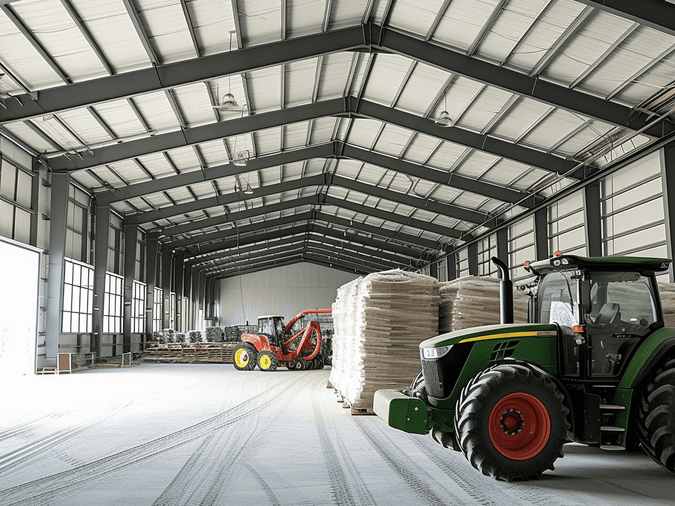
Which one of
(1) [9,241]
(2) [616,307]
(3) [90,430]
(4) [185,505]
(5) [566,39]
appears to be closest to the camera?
(4) [185,505]

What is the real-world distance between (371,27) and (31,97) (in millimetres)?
9201

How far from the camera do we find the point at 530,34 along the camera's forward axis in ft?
46.0

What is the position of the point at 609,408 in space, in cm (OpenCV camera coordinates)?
(272, 155, 605)

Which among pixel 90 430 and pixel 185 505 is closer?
pixel 185 505

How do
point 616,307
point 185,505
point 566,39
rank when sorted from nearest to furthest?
point 185,505 < point 616,307 < point 566,39

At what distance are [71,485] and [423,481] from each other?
3424 millimetres

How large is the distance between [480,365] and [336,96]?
15.4 m

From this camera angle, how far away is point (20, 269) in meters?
21.0

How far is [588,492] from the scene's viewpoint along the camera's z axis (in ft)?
18.2

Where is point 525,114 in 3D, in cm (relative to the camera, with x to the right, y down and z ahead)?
(561, -415, 1816)

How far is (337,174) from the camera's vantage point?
29025 mm

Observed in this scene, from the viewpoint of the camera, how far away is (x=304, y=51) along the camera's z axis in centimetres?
1575

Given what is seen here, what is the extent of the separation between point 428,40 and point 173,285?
1195 inches

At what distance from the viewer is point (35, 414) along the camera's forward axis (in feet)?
37.0

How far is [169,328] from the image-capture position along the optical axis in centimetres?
4058

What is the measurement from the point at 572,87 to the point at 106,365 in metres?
21.7

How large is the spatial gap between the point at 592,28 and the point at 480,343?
32.6 feet

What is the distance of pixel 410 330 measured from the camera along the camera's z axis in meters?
10.9

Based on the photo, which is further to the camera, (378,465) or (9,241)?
(9,241)

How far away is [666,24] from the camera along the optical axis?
37.7 ft

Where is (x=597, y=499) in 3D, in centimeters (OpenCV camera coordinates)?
(228, 215, 529)

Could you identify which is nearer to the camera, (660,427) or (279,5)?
(660,427)
